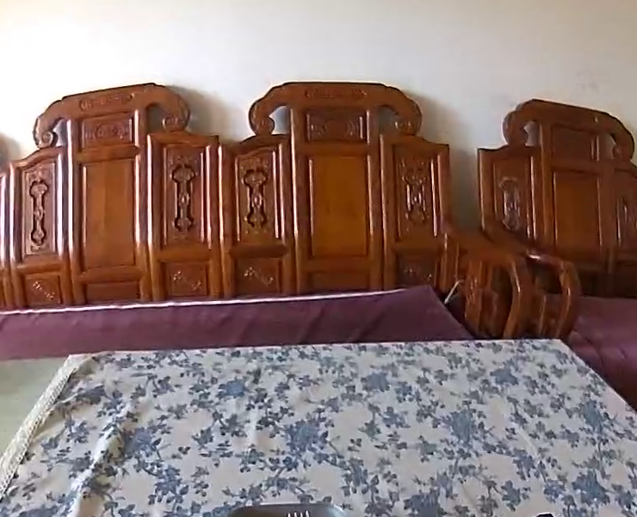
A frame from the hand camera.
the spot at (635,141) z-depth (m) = 1.69
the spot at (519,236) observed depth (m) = 1.65
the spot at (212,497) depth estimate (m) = 0.57
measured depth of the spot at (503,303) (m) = 1.20
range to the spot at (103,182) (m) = 1.57
